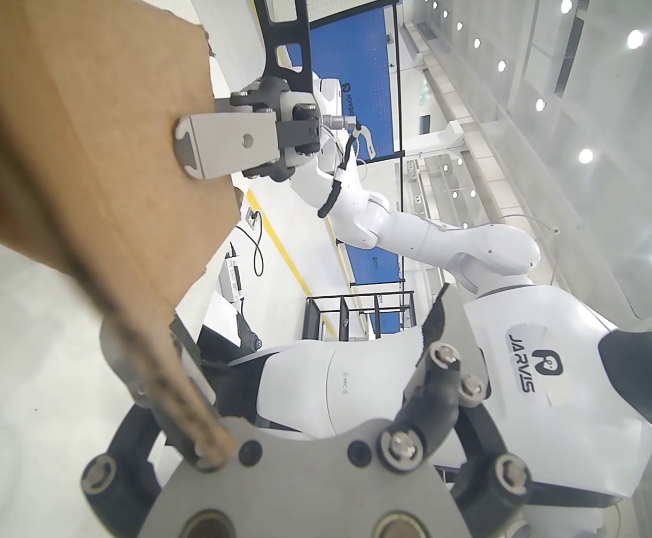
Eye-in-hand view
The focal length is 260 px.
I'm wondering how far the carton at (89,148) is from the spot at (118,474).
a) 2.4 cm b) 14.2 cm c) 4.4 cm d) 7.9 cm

d

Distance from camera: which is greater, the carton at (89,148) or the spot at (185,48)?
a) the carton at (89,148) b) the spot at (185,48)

b

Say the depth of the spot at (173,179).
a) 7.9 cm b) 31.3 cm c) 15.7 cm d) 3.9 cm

a

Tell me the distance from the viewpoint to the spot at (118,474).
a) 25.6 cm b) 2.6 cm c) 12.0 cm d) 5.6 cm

d

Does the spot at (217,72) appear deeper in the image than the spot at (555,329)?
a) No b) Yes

b

